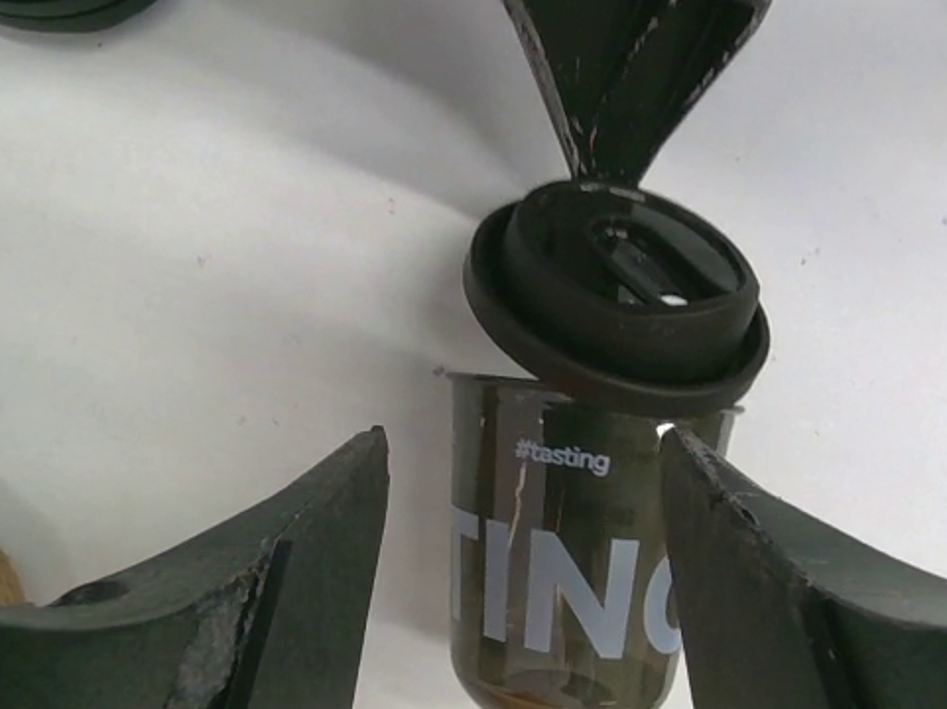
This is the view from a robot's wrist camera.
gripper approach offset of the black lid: 2.0 inches
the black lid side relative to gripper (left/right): Right
